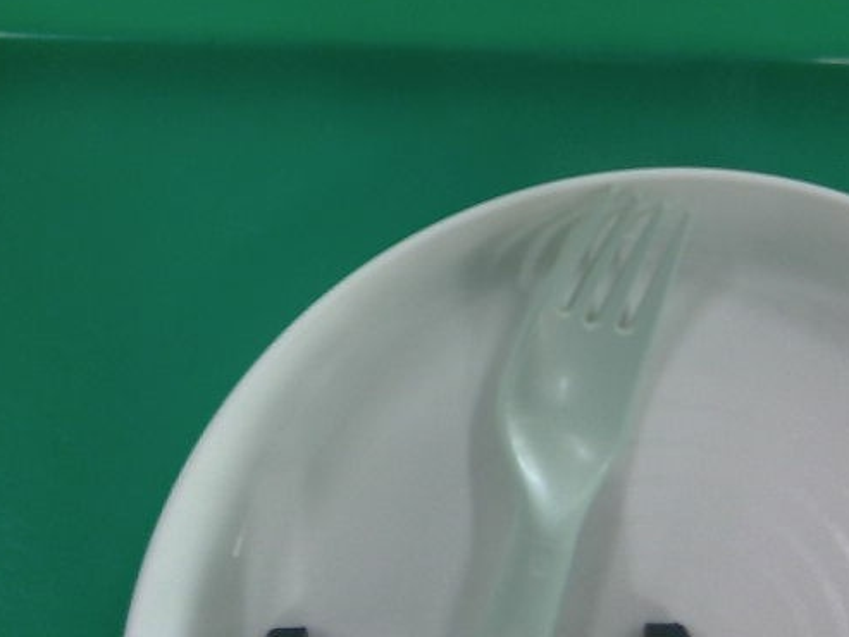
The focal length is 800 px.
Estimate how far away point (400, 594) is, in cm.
14.5
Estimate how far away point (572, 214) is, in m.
0.147
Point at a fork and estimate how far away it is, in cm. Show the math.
Pixel: (569, 379)
Edges: (496, 399), (624, 436)
Size in pixels = sqrt((624 - 496)^2 + (436 - 399)^2) = 133 px
Real size: about 2.5 cm
Distance from the camera = focal length * real size / size in pixels = 800 * 2.5 / 133 = 15.0 cm
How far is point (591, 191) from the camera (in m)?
0.146
